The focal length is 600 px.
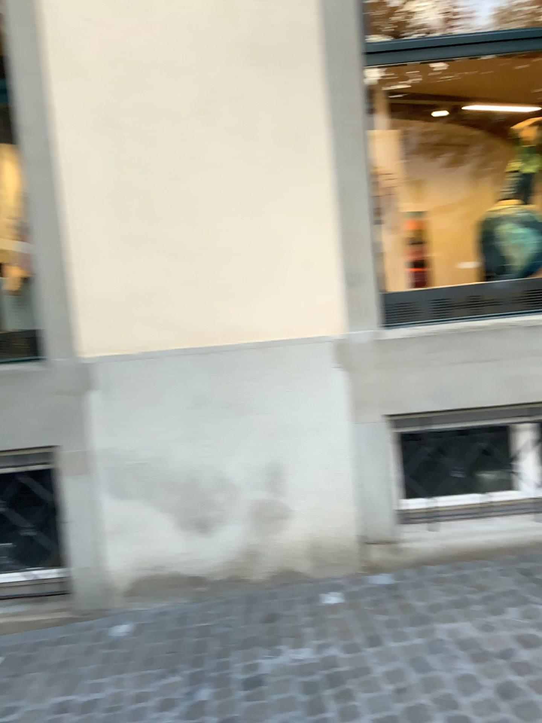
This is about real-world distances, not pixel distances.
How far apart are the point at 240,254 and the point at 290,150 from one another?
1.77 feet

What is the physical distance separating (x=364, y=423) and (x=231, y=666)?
1197 millimetres

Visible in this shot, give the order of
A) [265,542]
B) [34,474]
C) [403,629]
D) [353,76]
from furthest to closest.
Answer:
[34,474]
[265,542]
[353,76]
[403,629]

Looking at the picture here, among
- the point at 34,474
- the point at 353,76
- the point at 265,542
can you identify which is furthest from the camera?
the point at 34,474

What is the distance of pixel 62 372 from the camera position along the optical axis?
116 inches

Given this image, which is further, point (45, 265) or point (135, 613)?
point (45, 265)

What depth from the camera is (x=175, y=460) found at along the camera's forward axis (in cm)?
295

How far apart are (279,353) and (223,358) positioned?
0.90 ft

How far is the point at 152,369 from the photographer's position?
2.93 meters

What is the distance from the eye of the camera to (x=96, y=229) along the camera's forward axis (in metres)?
2.89

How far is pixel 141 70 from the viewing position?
9.27ft

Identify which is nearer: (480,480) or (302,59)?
(302,59)

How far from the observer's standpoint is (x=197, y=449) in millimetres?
2943

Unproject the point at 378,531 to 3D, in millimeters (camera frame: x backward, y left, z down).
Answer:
(-2924, -527, 860)

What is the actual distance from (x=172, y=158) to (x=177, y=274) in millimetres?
543

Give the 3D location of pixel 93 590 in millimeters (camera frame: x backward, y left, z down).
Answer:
(-3051, 894, 1198)

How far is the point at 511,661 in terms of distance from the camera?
2.14 meters

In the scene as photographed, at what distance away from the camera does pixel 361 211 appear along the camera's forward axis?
281cm

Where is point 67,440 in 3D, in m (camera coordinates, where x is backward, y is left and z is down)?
(-2.97, 1.00, 0.43)

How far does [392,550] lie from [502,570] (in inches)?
19.8

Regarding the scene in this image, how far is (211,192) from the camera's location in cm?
285

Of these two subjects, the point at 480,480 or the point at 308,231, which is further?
the point at 480,480

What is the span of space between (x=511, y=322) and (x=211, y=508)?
1.70m
